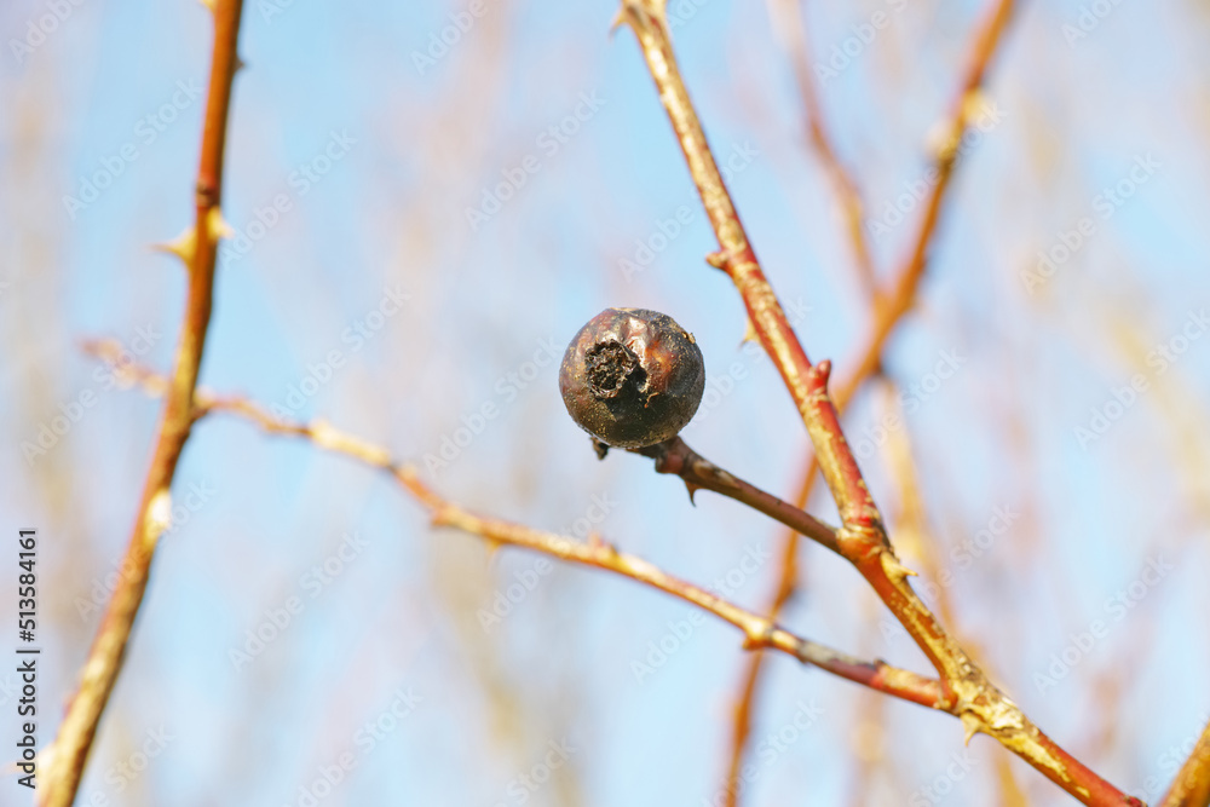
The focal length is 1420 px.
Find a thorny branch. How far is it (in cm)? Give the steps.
Position in the image: (551, 541)
Edge pixels: (91, 347), (938, 698)
Size in pixels = √((938 − 91)² + (698 − 347)²) = 917 px
Real size ≈ 9.1 cm
Distance from the camera = focal length × real size ÷ size in pixels = 1420 × 9.1 ÷ 917 = 14.1 cm
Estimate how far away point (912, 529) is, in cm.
18.9
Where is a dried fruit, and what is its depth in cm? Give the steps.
Position in the image: (632, 378)
Edge pixels: (559, 382), (704, 372)
Size in pixels = √((704 − 559)² + (382 − 372)²) = 145 px
Real size ≈ 1.2 cm
Distance from the camera = focal length × real size ÷ size in pixels = 1420 × 1.2 ÷ 145 = 11.8 cm
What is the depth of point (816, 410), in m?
0.117
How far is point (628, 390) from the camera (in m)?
0.113
